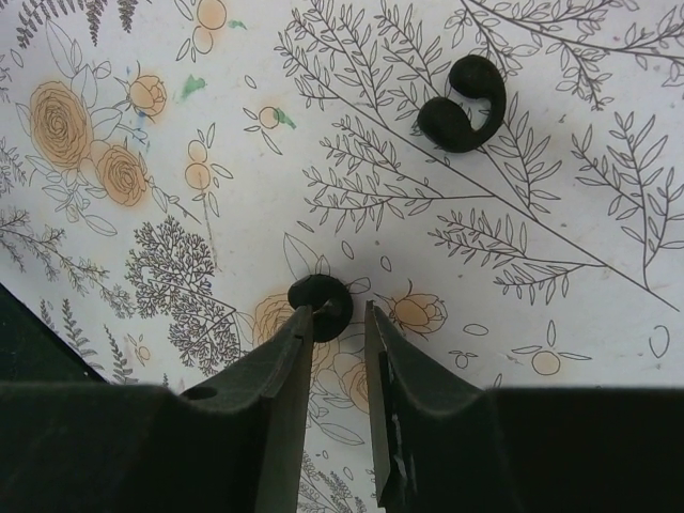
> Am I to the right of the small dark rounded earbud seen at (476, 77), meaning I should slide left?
no
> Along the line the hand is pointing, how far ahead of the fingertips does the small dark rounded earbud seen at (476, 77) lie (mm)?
~36 millimetres
